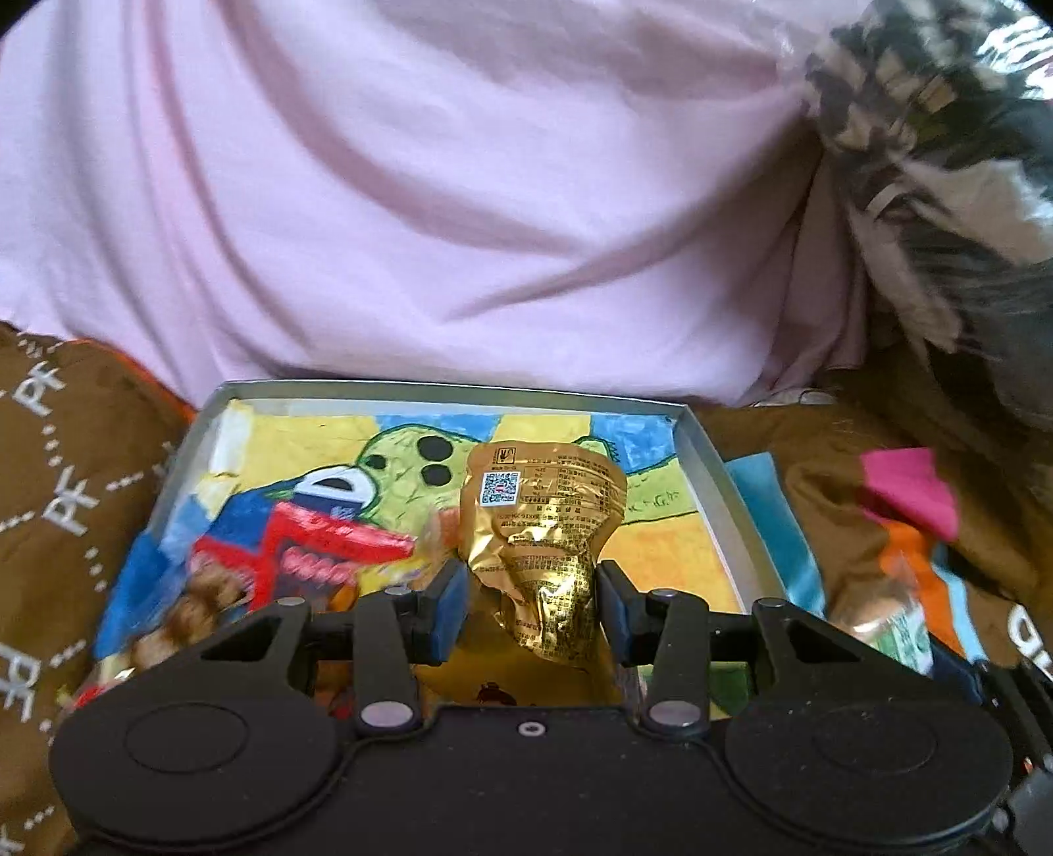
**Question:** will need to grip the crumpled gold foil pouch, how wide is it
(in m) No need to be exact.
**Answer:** 0.05

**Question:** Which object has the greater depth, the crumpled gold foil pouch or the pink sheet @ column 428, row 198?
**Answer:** pink sheet

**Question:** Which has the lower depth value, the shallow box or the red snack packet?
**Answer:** red snack packet

